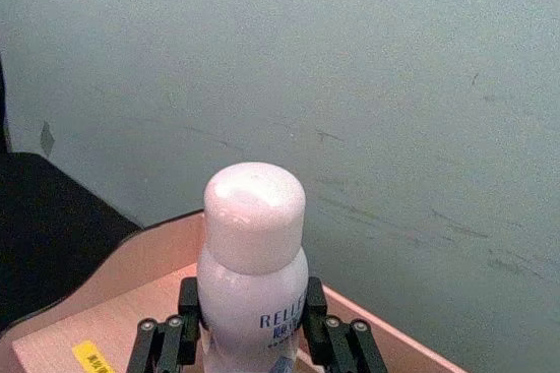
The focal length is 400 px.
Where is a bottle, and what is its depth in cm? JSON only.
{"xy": [254, 258], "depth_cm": 12.3}
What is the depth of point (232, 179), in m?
0.126
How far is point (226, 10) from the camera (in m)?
0.404
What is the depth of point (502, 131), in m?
0.263
